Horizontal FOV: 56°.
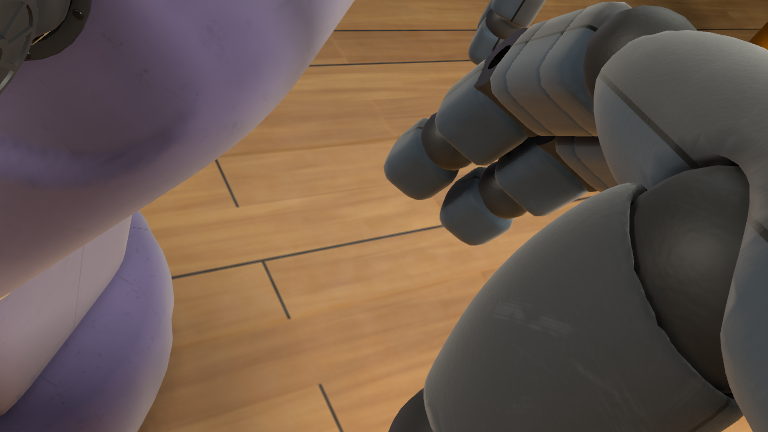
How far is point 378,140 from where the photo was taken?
1672 mm

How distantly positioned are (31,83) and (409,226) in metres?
1.19

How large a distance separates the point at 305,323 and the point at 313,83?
669 millimetres

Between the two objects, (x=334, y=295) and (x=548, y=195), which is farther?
(x=334, y=295)

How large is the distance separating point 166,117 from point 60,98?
58 mm

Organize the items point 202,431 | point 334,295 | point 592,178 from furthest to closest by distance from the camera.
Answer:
point 334,295, point 202,431, point 592,178

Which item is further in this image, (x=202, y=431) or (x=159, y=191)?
(x=202, y=431)

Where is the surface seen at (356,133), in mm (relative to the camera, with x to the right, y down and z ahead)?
(-63, -188, 1660)

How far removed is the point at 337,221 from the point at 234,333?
0.35 meters

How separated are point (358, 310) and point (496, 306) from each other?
127.1 cm

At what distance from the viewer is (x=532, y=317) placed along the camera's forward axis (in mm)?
75

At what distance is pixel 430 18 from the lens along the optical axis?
2.11 metres

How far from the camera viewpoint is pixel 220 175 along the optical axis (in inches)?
56.29

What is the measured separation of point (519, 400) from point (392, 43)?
1939mm

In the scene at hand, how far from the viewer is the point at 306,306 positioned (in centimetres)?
130.3

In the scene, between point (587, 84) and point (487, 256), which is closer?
point (587, 84)

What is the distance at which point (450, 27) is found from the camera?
2.12 m

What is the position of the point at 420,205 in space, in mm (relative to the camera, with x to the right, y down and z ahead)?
(79, -23, 1582)

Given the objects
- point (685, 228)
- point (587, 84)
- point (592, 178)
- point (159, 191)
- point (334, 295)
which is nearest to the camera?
point (685, 228)

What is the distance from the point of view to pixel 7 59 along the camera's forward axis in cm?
30.0

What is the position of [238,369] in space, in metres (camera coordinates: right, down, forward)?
(-0.235, 0.248, 1.176)

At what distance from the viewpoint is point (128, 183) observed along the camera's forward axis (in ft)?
1.28

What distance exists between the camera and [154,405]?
1.09 meters
